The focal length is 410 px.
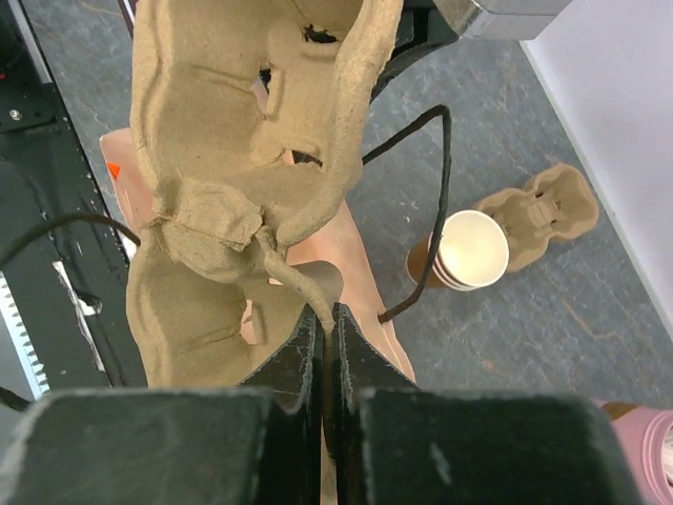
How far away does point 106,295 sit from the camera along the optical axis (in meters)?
0.453

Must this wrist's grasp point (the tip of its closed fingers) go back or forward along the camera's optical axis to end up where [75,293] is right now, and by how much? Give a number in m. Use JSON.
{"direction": "forward", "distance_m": 0.295}

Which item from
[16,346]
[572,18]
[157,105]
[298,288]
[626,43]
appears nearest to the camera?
[298,288]

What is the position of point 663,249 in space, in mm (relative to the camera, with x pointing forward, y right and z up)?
(659, 532, 6)

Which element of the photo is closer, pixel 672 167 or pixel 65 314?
pixel 65 314

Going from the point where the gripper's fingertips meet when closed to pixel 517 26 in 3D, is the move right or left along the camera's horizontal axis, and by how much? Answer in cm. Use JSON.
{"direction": "right", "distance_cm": 5.6}

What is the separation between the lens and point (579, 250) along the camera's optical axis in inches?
25.66

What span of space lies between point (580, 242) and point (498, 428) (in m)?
0.733

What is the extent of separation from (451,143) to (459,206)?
0.329 ft

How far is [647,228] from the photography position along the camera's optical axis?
67.0 cm

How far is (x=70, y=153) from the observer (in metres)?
0.472

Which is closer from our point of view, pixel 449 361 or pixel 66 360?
pixel 66 360

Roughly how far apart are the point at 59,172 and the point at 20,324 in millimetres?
172

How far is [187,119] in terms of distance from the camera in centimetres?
16.8

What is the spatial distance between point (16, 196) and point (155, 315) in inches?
16.08

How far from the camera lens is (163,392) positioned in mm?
35

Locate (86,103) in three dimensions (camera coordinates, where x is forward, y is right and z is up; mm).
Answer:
(490, -298, 180)

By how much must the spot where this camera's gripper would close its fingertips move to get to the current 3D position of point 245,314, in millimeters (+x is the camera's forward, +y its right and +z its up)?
(41, -39, -7)

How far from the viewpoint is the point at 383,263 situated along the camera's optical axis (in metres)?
0.554

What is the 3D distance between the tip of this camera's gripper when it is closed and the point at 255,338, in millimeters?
54

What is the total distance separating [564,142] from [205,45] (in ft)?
2.273

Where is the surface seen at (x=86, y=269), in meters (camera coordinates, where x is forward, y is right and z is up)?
(0.453, -0.275, -0.018)

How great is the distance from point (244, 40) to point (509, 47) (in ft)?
2.236

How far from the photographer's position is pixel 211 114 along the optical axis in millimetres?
173

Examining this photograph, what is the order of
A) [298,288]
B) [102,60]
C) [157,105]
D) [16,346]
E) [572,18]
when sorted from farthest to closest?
[572,18] → [102,60] → [16,346] → [157,105] → [298,288]

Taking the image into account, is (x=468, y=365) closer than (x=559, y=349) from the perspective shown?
Yes

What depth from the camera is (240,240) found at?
0.423ft
